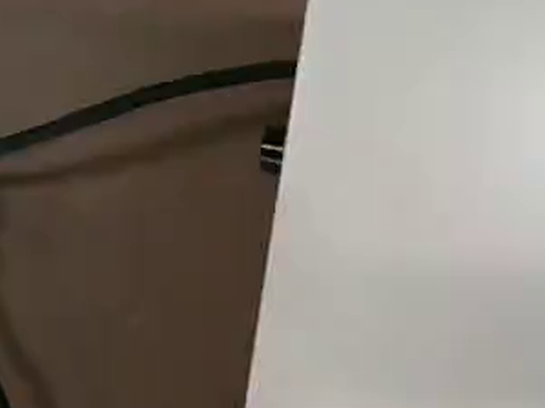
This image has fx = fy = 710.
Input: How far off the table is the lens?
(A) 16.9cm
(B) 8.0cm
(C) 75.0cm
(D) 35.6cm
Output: (D)
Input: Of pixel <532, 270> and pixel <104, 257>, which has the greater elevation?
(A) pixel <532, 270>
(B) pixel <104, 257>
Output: (A)
